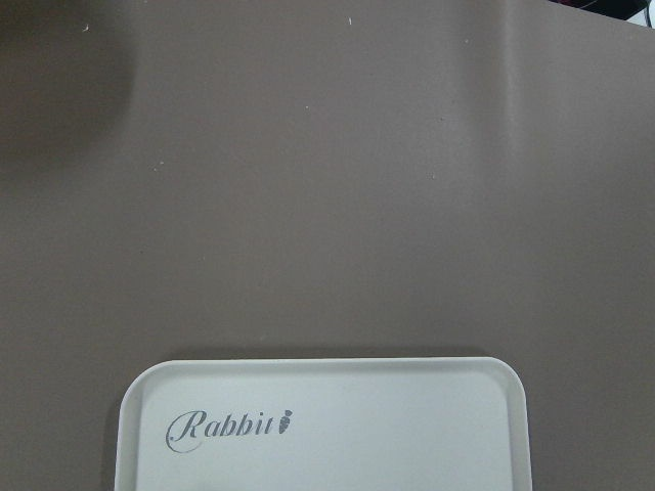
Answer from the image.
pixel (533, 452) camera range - 15.4 inches
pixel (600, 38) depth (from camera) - 19.5 inches
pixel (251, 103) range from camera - 15.4 inches
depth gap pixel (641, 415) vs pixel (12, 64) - 2.8 inches
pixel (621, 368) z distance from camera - 16.8 inches
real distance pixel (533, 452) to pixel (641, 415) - 4.6 inches
